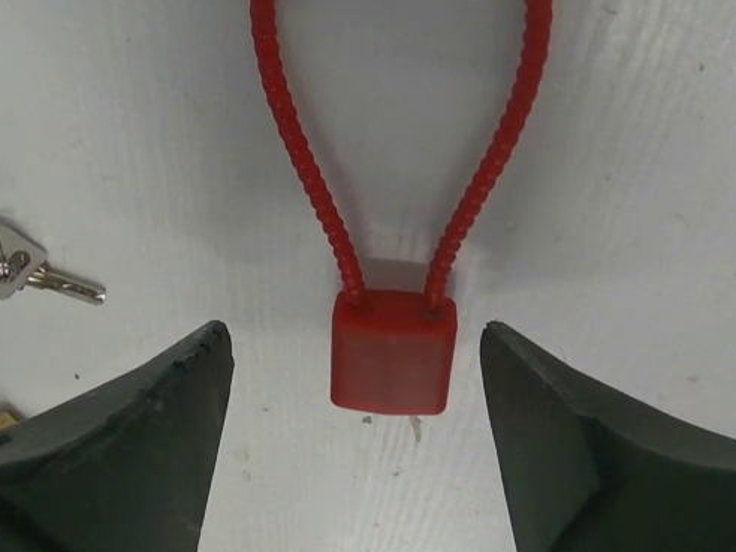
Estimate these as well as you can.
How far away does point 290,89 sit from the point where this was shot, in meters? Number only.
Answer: 0.135
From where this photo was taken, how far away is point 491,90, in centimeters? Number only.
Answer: 13.0
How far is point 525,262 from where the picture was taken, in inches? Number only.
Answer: 6.1
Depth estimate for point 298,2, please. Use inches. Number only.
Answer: 4.9
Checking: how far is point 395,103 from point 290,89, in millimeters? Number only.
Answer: 25
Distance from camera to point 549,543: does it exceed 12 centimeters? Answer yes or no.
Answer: no
